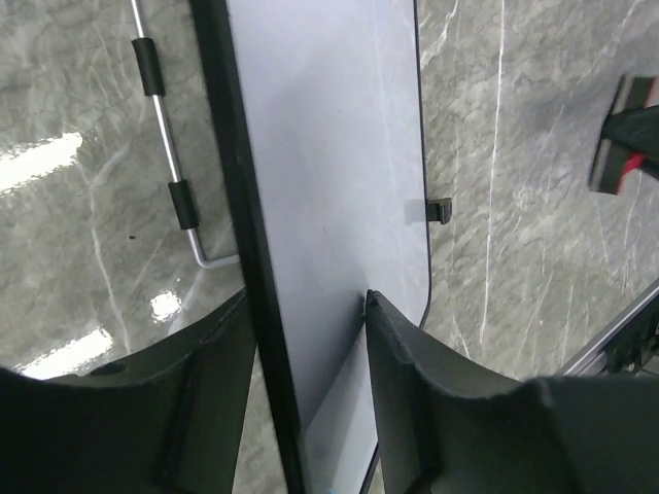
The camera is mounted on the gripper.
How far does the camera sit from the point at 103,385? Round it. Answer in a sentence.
The point at 103,385 appears at a camera distance of 6 cm.
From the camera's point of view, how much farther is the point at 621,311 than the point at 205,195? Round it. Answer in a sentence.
From the camera, the point at 621,311 is more distant than the point at 205,195 by 24 cm.
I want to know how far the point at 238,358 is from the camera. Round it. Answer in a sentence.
The scene depth at the point at 238,358 is 11 cm.
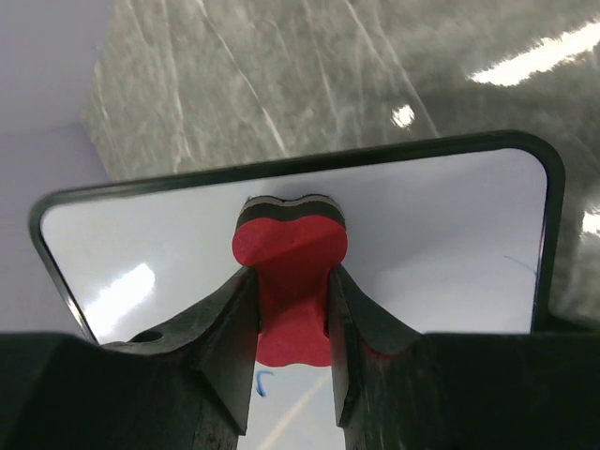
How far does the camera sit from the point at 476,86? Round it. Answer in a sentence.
The point at 476,86 appears at a camera distance of 15 cm.
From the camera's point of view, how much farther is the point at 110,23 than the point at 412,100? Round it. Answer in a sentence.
From the camera, the point at 110,23 is more distant than the point at 412,100 by 20 cm.
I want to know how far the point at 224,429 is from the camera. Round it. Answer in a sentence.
The scene depth at the point at 224,429 is 8 cm.
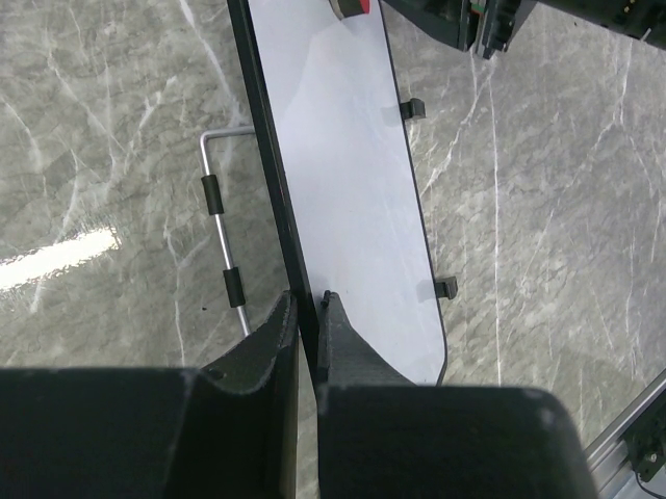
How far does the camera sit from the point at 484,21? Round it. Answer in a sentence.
The point at 484,21 appears at a camera distance of 19 cm.
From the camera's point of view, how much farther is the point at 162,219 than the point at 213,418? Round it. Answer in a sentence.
From the camera, the point at 162,219 is more distant than the point at 213,418 by 23 cm.
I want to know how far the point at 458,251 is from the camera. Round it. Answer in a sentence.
The scene depth at the point at 458,251 is 37 cm.
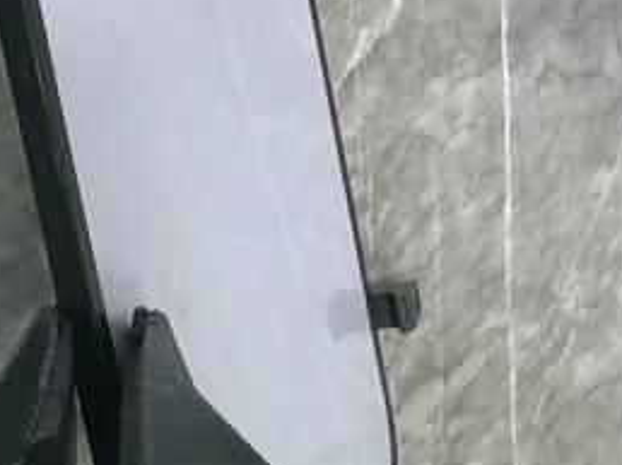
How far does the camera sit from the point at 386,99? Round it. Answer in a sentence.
The point at 386,99 appears at a camera distance of 38 cm.
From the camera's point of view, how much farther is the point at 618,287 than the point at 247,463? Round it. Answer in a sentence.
From the camera, the point at 618,287 is more distant than the point at 247,463 by 37 cm.
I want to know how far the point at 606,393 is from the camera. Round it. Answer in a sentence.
The scene depth at the point at 606,393 is 45 cm.
